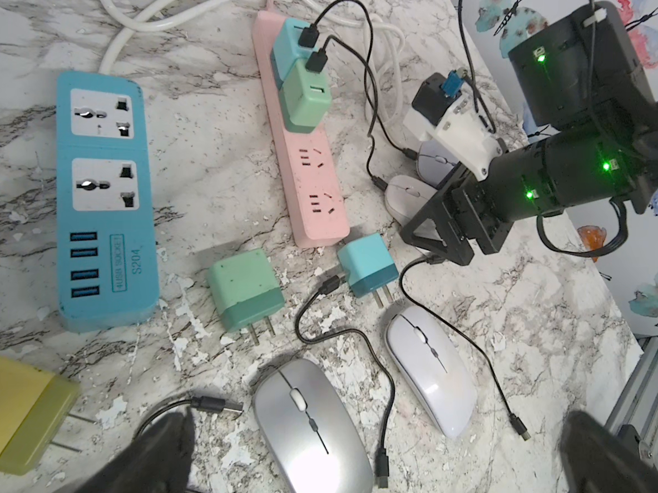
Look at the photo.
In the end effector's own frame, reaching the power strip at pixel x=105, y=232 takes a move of 16.0 centimeters to the left, 2.3 centimeters down and 13.6 centimeters forward.
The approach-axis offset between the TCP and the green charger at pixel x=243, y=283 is 15.3 centimeters.
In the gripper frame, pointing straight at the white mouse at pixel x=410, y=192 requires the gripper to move down.
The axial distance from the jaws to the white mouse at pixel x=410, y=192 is 31.0 centimeters.
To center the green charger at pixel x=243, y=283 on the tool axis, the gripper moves 8.9 centimeters to the left and 7.2 centimeters down.
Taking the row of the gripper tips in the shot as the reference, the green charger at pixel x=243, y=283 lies above it.
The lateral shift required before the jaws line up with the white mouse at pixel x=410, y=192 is 4.5 centimeters to the right.
